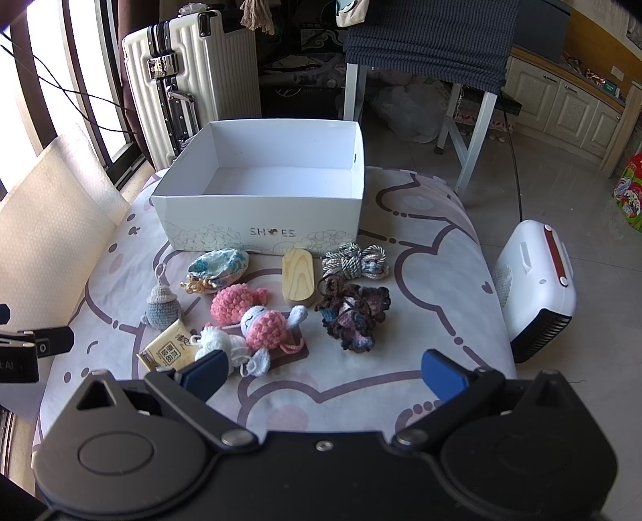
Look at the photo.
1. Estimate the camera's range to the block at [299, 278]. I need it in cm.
40.2 centimeters
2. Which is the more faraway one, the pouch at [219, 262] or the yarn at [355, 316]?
the pouch
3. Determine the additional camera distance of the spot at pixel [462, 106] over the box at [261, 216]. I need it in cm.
64.3 centimeters
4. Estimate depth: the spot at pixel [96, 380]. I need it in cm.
6.6 centimeters
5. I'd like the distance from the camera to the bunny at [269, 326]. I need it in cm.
32.8 centimeters
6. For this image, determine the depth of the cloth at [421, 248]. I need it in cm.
47.6 centimeters
